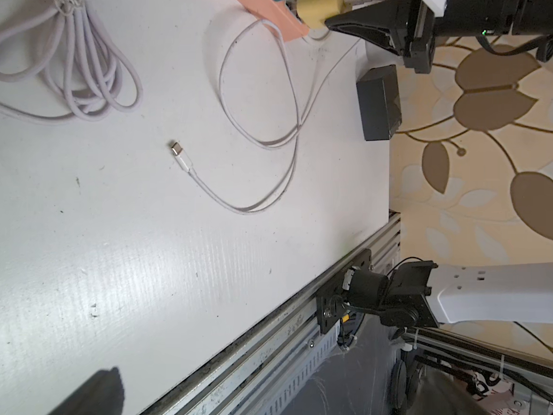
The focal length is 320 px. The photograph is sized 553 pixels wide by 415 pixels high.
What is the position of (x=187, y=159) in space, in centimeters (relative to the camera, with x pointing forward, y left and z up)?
(27.4, 7.7, 3.9)

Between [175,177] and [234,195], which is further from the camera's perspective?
[234,195]

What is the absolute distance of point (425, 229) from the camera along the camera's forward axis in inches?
30.19

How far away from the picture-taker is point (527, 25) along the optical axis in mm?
256

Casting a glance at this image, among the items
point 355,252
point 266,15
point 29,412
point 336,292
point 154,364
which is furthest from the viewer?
point 355,252

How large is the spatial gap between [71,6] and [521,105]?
728mm

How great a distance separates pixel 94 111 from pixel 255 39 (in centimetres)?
18.8

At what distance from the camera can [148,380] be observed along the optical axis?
0.868ft

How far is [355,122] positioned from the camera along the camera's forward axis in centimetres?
54.1

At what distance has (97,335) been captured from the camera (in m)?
0.228

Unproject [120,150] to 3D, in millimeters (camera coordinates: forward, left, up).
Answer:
(230, 114, 39)

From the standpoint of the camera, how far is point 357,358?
2.065 feet

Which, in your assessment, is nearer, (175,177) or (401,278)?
(175,177)

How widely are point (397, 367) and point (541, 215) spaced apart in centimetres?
47.4

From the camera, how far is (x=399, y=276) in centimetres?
48.3

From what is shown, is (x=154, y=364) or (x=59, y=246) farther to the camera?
(x=154, y=364)

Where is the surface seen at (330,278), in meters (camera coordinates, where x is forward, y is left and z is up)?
(0.512, -0.085, -0.105)

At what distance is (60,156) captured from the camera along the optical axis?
0.657 ft

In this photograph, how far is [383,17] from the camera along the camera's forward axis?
0.297 m

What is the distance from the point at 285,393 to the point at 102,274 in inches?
11.98

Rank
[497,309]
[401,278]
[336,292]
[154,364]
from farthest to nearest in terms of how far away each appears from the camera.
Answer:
[336,292]
[401,278]
[497,309]
[154,364]

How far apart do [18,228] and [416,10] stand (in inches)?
13.43

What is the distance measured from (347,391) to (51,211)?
588mm
